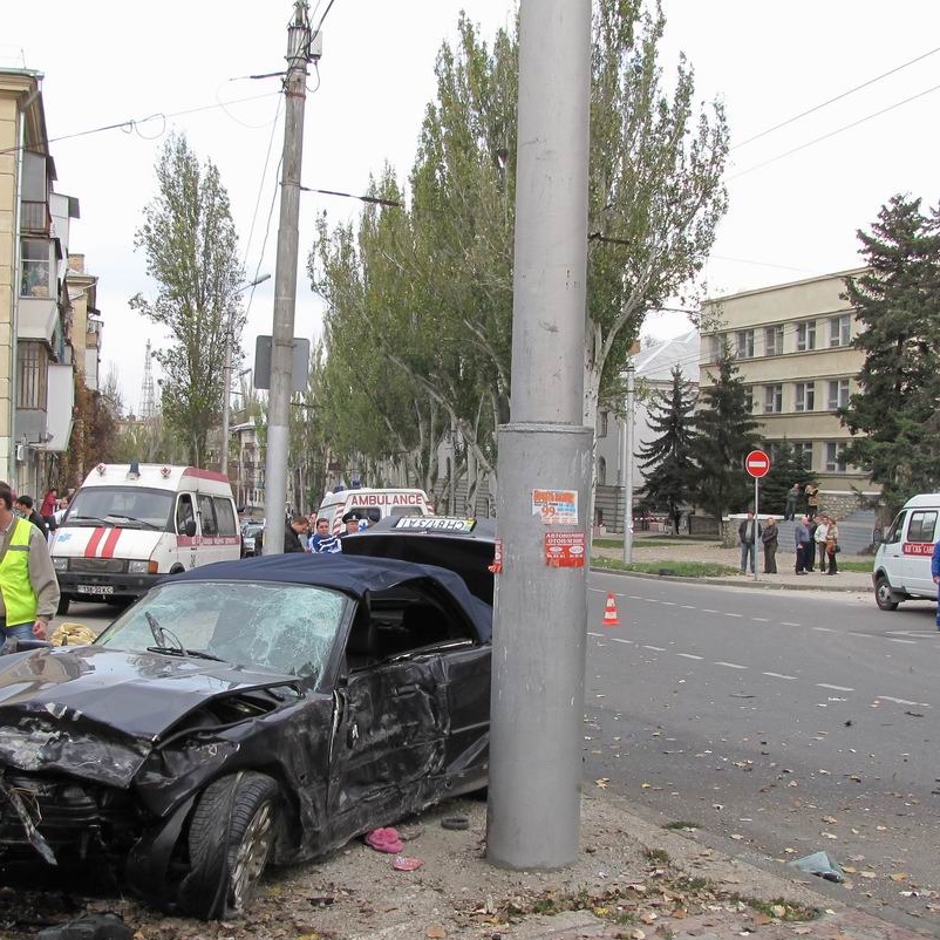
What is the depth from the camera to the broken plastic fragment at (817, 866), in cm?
640.6
